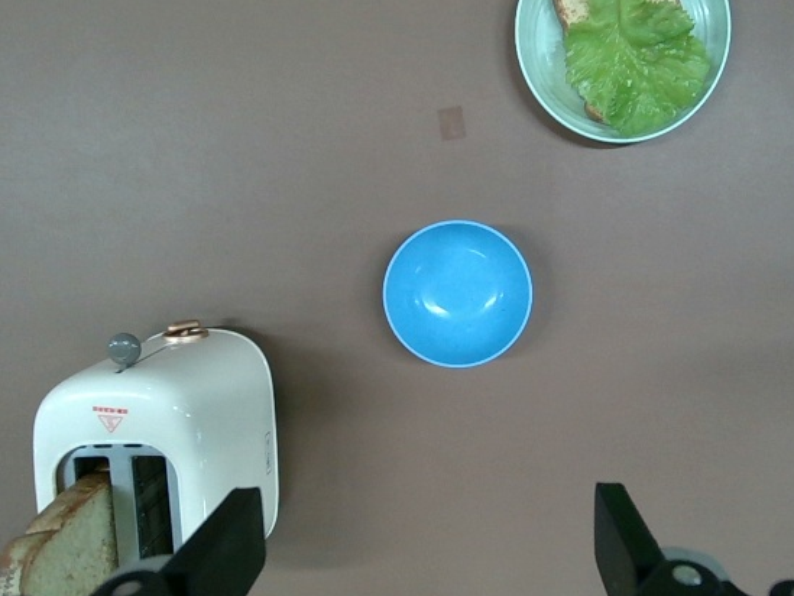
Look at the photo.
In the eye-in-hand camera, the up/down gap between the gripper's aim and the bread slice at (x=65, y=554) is 14.2 cm down.
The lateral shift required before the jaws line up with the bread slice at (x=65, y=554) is 26.5 cm to the left.
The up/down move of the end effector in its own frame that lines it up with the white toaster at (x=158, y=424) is 6.2 cm down.
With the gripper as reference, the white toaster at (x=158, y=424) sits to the left.
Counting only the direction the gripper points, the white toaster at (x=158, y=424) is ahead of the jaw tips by 24.0 cm.
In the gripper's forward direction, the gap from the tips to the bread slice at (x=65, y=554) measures 20.4 cm.
